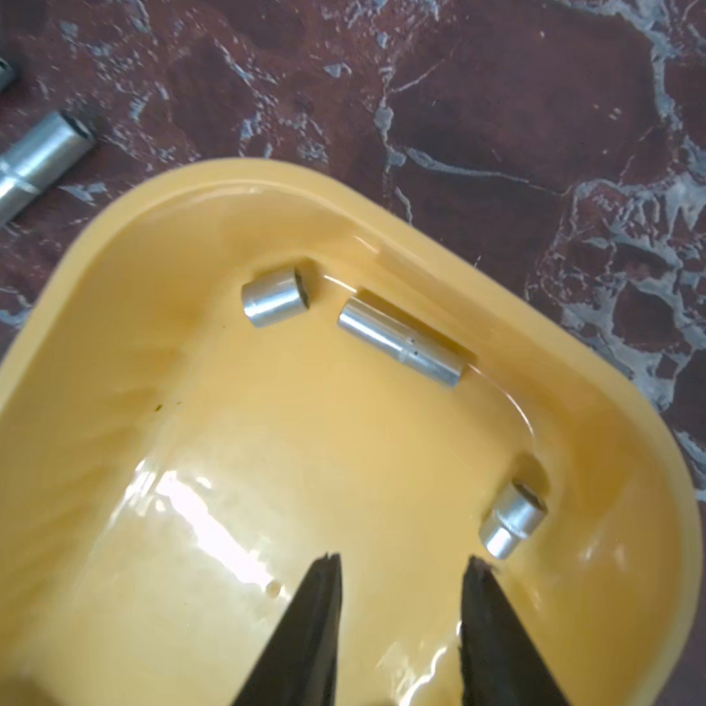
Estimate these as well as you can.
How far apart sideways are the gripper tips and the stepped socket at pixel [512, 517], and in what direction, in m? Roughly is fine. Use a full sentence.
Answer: To line the gripper up with the stepped socket at pixel [512, 517], it needs to move 0.04m to the right.
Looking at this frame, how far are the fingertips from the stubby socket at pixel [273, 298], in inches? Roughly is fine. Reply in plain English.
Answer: Straight-line range from the fingertips to the stubby socket at pixel [273, 298]: 4in.
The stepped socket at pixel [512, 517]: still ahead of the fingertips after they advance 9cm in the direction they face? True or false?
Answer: False
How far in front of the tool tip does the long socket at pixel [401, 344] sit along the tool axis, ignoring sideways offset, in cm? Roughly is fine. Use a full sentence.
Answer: The approach depth from the fingertips to the long socket at pixel [401, 344] is about 7cm.
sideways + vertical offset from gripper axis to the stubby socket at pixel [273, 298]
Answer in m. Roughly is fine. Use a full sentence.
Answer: To center the stubby socket at pixel [273, 298] on the tool axis, the gripper moves 0.04m to the left and 0.03m up.
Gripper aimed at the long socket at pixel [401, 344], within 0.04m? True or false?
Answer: True
